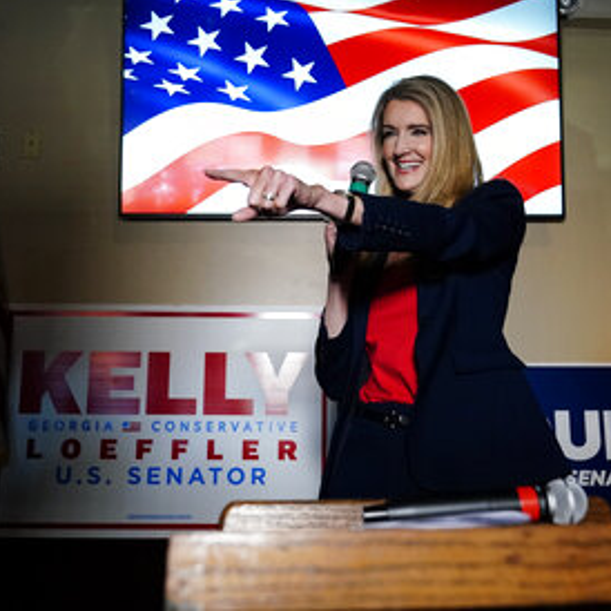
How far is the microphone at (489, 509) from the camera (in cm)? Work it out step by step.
Edge pixels: (362, 509), (589, 502)
Real span across the view ≈ 25.4 cm
Span in the image = sqrt((589 - 362)^2 + (509 - 502)^2) = 227 px
Focal length ≈ 760 px
Depth = focal length * real span / span in the image = 760 * 25.4 / 227 = 85.0 cm
